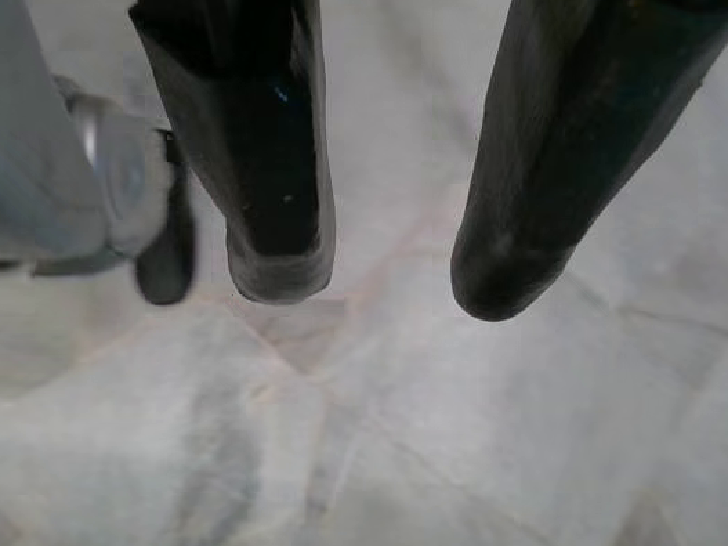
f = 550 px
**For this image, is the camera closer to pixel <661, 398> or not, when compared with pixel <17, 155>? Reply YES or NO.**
NO

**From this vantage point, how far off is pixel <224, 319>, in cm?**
60.2 cm

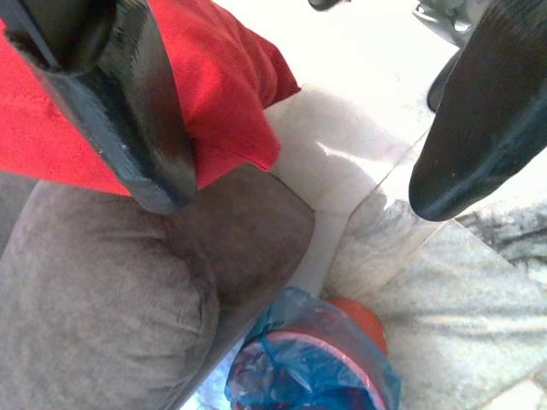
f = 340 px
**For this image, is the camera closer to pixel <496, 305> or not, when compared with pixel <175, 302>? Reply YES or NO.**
NO

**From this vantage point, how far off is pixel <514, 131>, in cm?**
6.0 cm

